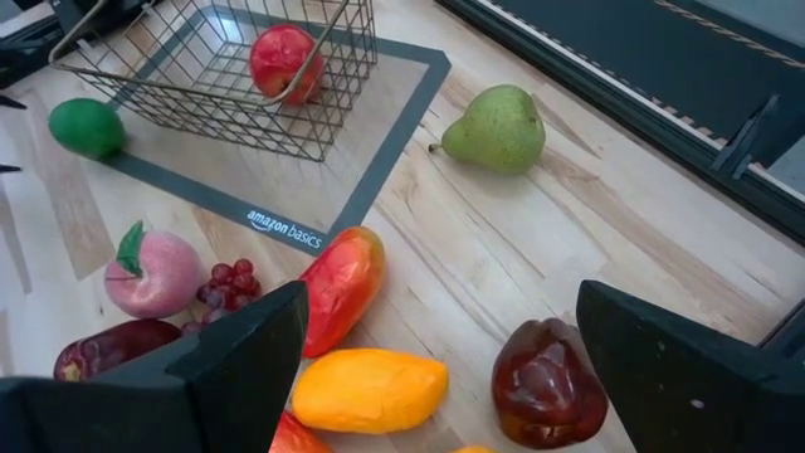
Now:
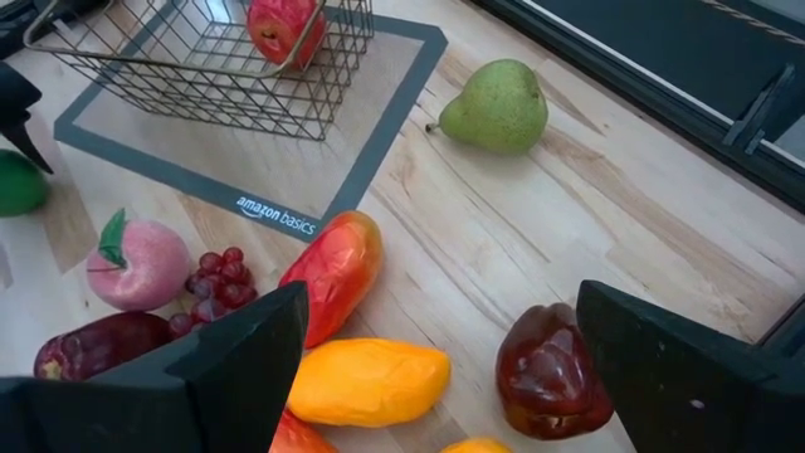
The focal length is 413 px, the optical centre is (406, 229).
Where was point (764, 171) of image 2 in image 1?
[750, 195]
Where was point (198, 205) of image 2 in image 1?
[210, 218]
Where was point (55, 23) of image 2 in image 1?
[79, 42]
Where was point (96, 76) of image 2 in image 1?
[114, 93]
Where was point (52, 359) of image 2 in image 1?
[71, 362]
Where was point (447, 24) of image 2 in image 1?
[450, 48]
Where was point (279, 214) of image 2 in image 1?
[287, 228]
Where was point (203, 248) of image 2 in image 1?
[214, 259]
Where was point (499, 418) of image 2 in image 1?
[495, 427]
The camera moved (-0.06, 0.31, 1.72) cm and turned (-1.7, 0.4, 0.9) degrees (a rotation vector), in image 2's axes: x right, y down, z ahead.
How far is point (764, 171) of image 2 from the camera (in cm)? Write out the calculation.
Same point in image 1: (750, 195)
Lens distortion: small
Corrected for the turn = (750, 195) rotated by (1.7, -0.4, -0.9) degrees = (746, 177)
Parallax in x = 746 - 764 = -18 px
Pixels from centre = 746 - 406 = 340 px
Depth = (focal length * move right - pixels from centre * move ahead) / parallax = (413 * (-0.06) - 340 * 1.72) / (-18) = (-24.78 - 584.8) / (-18) = -609.58 / (-18) = 33.9 cm
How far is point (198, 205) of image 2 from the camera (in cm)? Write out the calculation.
Same point in image 1: (210, 218)
Lens distortion: small
Corrected for the turn = (210, 218) rotated by (1.7, -0.4, -0.9) degrees = (206, 209)
Parallax in x = 206 - 198 = 8 px, too small to triangulate
Estimated depth: about 41.7 cm
